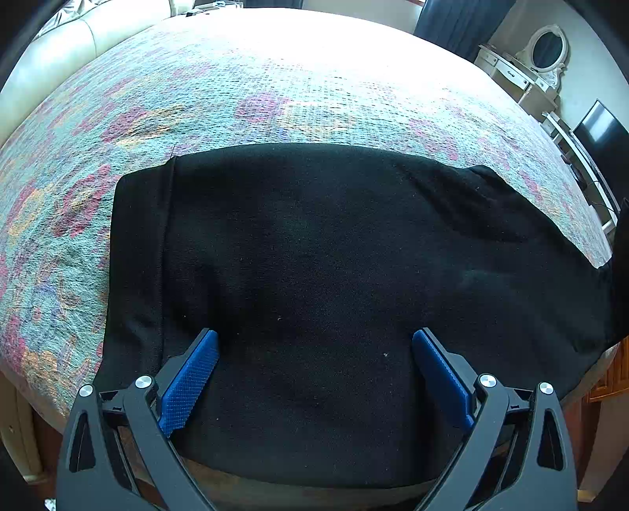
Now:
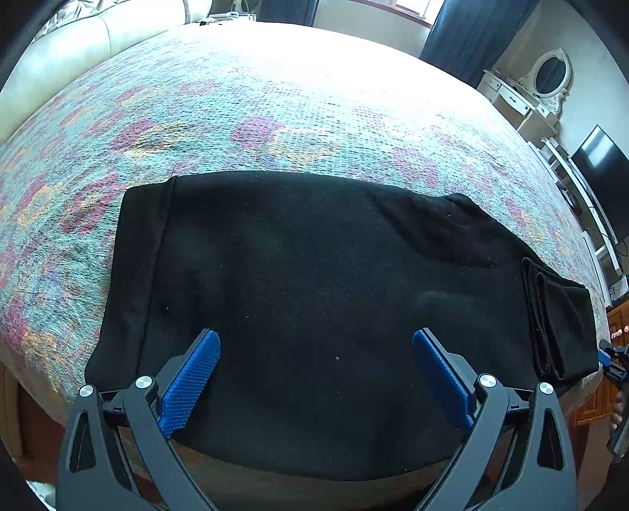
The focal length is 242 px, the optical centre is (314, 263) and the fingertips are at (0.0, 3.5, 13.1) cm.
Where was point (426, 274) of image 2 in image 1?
[462, 251]
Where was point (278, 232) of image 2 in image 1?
[300, 212]
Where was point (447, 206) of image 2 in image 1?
[474, 178]
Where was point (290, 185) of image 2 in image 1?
[313, 157]
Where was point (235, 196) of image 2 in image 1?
[248, 173]
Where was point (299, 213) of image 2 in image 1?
[325, 189]
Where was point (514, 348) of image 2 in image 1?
[550, 328]
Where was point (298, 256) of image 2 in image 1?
[323, 239]
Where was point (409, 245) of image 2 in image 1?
[443, 220]
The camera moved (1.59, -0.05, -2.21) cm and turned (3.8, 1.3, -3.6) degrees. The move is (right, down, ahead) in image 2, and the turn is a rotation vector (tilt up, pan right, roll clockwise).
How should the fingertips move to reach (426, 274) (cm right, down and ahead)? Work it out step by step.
Same point in image 1: (462, 251)
Lens distortion: too large to triangulate
Depth by eye ≈ 16.0 cm
Right of the camera ≈ 8.0 cm
Down from the camera ≈ 0.8 cm
From the fingertips = (right, down, depth) - fingertips = (8.0, 0.8, 16.0) - (0.0, 3.5, 13.1) = (8.0, -2.7, 2.9) cm
If I closed now, would that point be between the fingertips? no
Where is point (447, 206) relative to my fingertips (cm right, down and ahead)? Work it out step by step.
Same point in image 1: (474, 178)
Lens distortion: too large to triangulate
Depth by eye ≈ 19.5 cm
Right of the camera ≈ 12.3 cm
Down from the camera ≈ -5.3 cm
From the fingertips = (right, down, depth) - fingertips = (12.3, -5.3, 19.5) - (0.0, 3.5, 13.1) = (12.3, -8.8, 6.4) cm
If I closed now, would that point be between the fingertips? no
